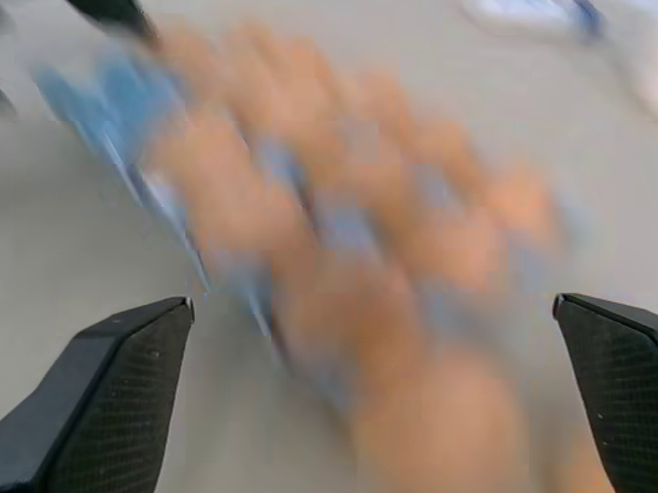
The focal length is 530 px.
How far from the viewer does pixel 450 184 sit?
223mm

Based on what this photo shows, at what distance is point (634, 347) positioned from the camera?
7.4cm

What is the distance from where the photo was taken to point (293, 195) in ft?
0.677

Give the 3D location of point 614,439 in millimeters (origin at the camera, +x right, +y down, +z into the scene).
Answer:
(45, 30, 79)

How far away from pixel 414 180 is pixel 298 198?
0.050m

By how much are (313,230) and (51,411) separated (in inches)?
5.47

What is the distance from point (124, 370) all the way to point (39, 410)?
12 millimetres

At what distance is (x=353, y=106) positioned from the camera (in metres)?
0.265

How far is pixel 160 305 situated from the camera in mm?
96

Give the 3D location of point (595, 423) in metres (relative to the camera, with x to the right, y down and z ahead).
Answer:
(0.045, 0.030, 0.086)

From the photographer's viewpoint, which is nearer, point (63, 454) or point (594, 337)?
point (63, 454)

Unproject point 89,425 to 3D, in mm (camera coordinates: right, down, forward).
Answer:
(-28, 21, 63)

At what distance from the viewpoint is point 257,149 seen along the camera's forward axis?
229 millimetres

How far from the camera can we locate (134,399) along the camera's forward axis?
0.076 meters

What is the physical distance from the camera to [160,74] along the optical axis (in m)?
0.277

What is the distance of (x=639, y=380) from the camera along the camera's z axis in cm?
7.2
